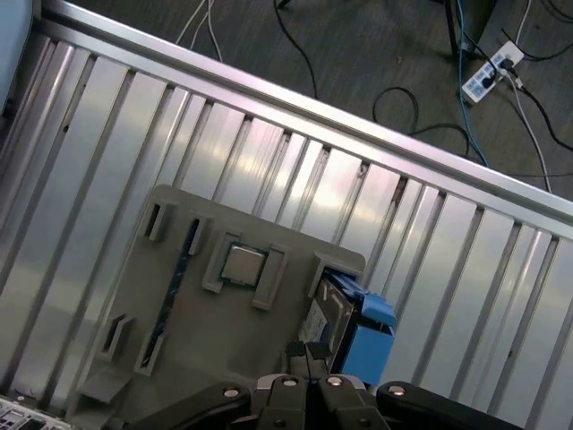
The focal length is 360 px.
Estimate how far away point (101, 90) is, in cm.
33.7
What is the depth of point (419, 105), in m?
1.198
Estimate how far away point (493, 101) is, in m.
1.202
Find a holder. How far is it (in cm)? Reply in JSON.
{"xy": [180, 340], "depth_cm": 32.4}
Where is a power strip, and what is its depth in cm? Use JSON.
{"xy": [487, 72], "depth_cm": 117.9}
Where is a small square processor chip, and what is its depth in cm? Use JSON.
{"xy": [243, 265], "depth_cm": 31.8}
